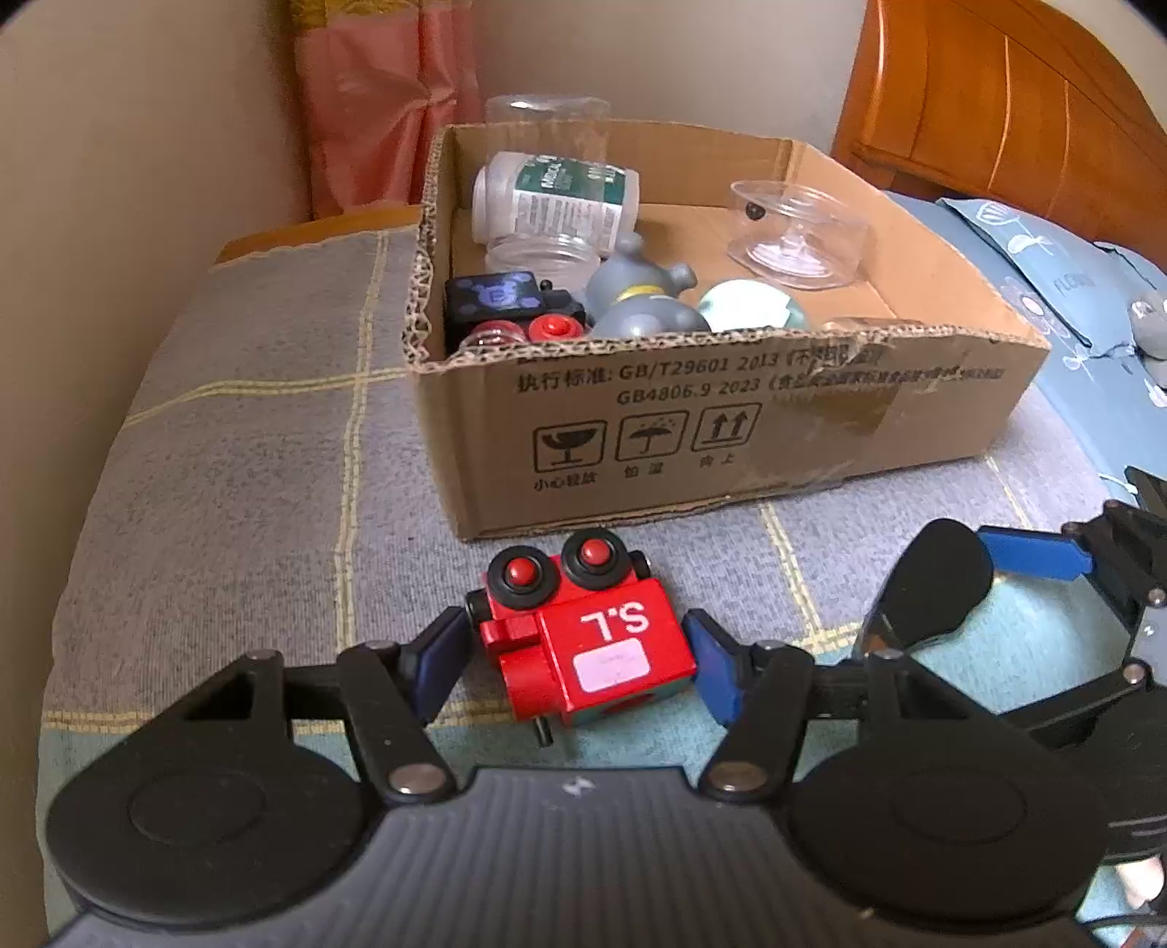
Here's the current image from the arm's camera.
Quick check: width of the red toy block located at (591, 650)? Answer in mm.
46
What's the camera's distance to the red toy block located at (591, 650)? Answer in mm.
128
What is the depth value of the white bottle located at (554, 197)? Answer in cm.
23.6
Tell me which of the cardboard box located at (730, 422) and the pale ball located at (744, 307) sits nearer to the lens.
cardboard box
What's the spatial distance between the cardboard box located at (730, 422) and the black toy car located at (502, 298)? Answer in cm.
9.4
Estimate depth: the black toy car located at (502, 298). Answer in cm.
18.9
